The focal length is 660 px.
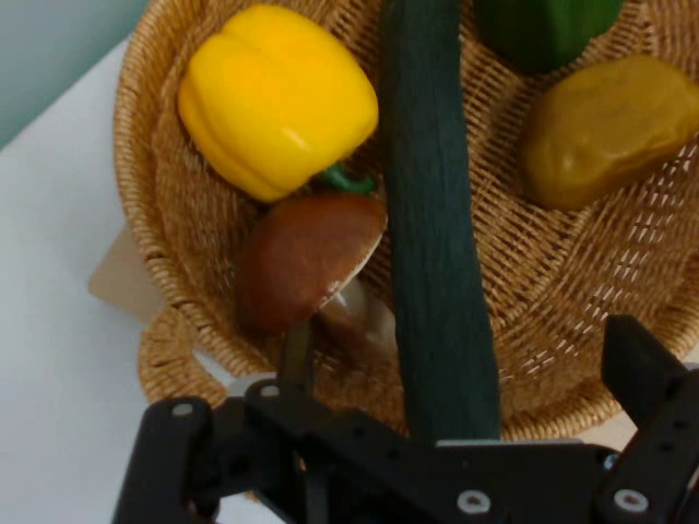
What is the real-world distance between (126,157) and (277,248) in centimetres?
6.9

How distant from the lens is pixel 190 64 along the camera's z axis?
0.272 m

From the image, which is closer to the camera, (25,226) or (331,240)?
(331,240)

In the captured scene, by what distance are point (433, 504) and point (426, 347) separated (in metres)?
0.143

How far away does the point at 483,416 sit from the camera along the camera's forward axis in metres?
0.221

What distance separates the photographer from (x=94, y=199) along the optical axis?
0.344 metres

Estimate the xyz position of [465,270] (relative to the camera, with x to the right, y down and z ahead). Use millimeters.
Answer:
(45, 4, 256)

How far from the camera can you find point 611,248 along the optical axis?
1.087 feet

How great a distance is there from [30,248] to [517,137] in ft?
0.842

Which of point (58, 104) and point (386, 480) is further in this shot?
point (58, 104)

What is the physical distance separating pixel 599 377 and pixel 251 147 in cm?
16.9

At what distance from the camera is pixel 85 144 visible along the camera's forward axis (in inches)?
13.86

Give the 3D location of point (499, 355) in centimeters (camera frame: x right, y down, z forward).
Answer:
(7.1, 4.5, 31.6)

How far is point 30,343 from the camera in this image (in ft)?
1.059

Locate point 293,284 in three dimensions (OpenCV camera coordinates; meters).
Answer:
(-0.023, 0.009, 0.258)

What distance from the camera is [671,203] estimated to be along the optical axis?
323 mm

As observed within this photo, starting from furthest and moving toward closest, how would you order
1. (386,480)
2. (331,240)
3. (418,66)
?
(418,66)
(331,240)
(386,480)

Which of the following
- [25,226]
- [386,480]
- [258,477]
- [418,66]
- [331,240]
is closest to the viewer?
[386,480]

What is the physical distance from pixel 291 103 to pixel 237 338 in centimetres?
9.8

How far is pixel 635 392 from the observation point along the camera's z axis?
16.2cm

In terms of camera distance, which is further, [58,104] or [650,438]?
[58,104]

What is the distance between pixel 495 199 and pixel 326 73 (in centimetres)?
11.8

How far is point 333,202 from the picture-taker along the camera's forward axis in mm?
277
